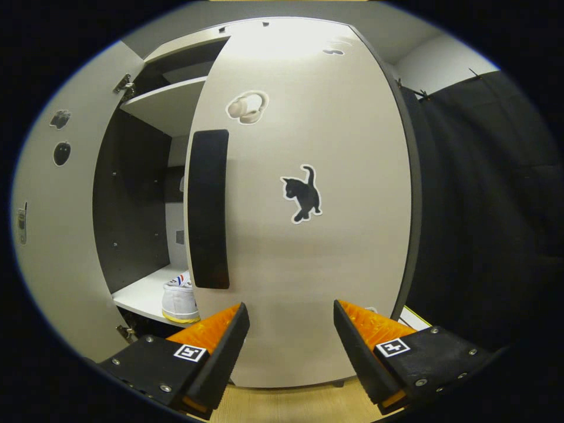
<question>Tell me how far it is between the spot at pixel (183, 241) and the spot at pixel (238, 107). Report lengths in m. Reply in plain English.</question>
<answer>Roughly 0.401 metres.</answer>
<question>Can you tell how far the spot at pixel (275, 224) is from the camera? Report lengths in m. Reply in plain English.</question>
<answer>It's roughly 0.168 metres from the lens.</answer>
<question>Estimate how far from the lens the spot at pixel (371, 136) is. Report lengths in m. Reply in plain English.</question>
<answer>0.176 metres or so.</answer>
